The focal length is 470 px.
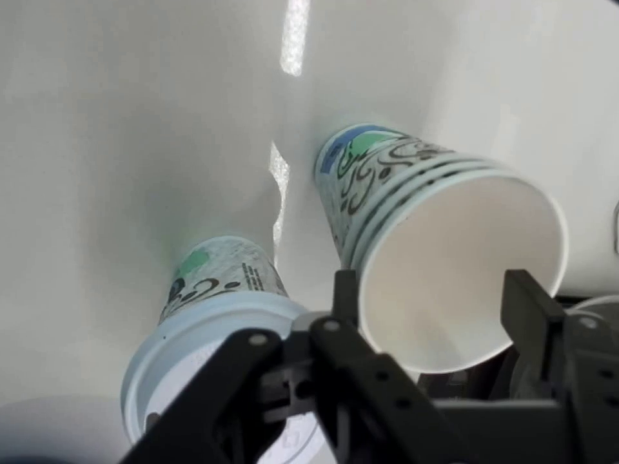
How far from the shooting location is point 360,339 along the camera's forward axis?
11.4 centimetres

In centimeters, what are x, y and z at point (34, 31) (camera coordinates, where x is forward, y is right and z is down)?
(23.0, -12.6, -9.2)

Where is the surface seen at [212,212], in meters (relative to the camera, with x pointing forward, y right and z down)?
(0.287, -0.057, -0.012)

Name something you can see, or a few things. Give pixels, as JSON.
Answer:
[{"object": "top cup", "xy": [458, 264]}]

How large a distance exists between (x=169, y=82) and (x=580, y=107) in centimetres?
25.6

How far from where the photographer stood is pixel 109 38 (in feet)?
0.78

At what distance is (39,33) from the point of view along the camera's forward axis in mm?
231

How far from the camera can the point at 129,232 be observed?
0.28 m

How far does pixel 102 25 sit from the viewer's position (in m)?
0.23

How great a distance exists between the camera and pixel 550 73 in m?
0.29

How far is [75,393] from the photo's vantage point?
32.7 centimetres

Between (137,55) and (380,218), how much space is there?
0.15 m

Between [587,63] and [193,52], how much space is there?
238 millimetres

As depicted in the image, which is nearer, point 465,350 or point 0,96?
point 465,350

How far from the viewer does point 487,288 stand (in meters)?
0.21

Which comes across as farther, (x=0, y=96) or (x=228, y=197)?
(x=228, y=197)

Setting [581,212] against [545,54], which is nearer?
[545,54]

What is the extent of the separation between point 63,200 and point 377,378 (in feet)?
0.76
